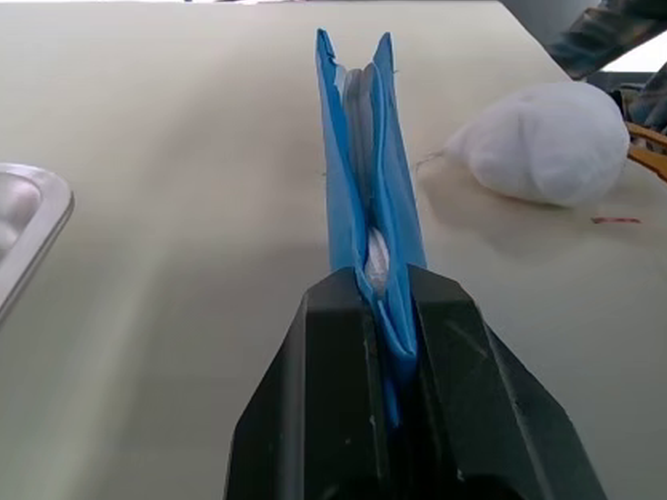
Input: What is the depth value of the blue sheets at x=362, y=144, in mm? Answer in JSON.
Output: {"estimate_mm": 113}
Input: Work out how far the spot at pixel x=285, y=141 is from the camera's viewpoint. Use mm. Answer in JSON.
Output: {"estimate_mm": 352}
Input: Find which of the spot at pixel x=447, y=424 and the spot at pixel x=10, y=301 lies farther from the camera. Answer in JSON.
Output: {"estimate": "spot at pixel x=10, y=301"}
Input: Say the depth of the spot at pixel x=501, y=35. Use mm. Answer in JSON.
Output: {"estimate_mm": 547}
